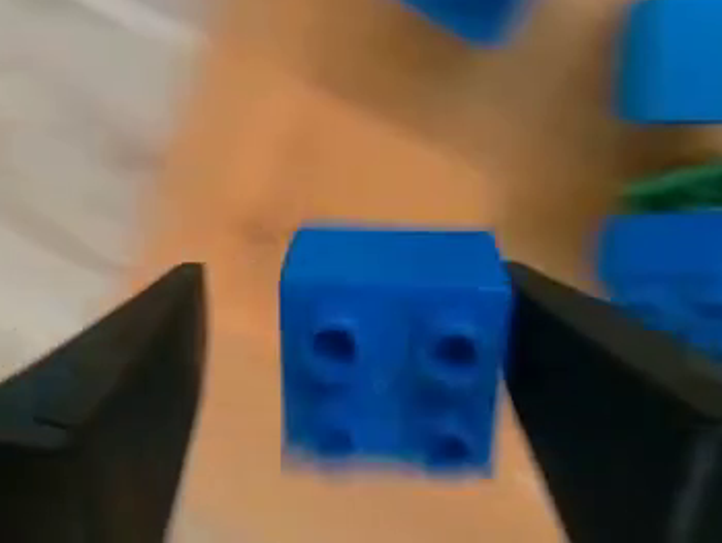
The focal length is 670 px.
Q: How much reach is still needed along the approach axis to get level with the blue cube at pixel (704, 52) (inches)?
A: approximately 2.2in
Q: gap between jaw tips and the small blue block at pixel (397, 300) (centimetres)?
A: approximately 2.0cm
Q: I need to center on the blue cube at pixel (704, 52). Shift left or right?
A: right
